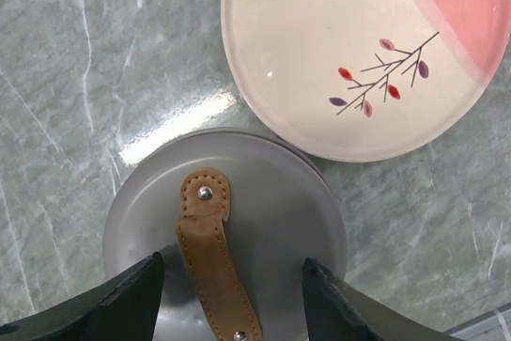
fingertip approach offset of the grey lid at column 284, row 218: 1.4 centimeters.
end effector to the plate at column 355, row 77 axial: 18.2 centimeters.
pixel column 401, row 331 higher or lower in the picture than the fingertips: Lower.
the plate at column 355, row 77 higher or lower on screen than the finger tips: Higher.
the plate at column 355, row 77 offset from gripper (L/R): 8.6 centimeters right.
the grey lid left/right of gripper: Right.
